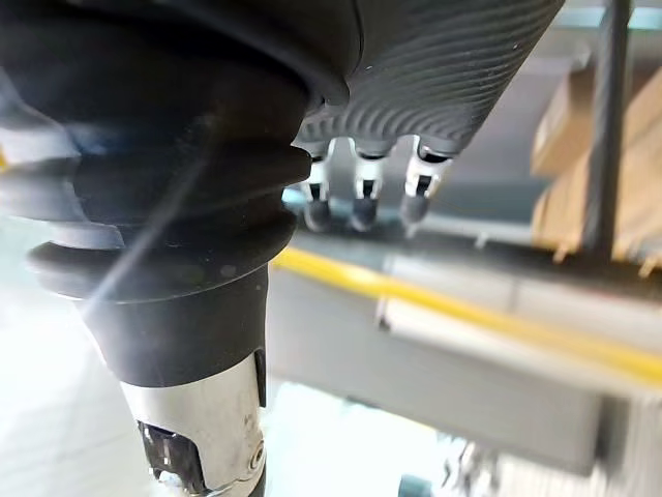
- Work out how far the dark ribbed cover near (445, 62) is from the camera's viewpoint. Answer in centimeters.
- 7.3 centimetres.
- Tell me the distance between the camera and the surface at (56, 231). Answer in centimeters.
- 5.8 centimetres.
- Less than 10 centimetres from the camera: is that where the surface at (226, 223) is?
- Yes.
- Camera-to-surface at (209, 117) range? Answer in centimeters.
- 5.0 centimetres.
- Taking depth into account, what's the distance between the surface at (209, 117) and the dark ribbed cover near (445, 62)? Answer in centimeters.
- 5.8 centimetres.
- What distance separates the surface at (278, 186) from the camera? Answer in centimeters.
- 6.6 centimetres.
